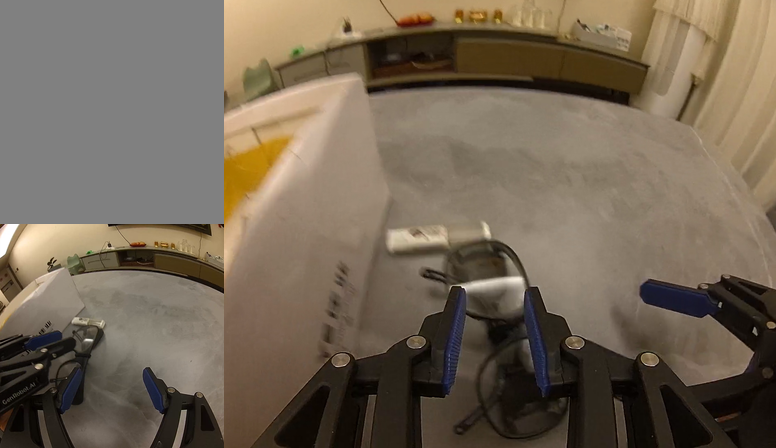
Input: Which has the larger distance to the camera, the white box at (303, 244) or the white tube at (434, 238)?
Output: the white tube
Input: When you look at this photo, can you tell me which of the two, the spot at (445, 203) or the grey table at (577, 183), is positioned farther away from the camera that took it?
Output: the grey table at (577, 183)
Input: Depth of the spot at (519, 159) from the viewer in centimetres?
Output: roughly 26.9cm
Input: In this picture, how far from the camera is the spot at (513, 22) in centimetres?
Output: roughly 114.0cm
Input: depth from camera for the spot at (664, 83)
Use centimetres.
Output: roughly 117.6cm
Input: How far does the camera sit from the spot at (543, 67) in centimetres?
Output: roughly 117.1cm
